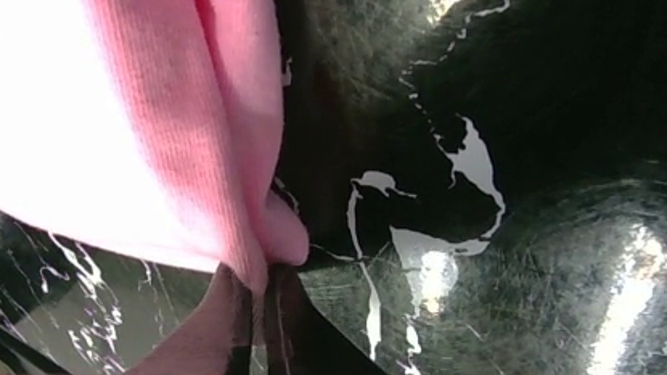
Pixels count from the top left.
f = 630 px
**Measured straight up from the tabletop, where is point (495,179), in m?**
Its height is 0.000 metres.

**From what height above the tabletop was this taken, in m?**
It's 0.073 metres up.

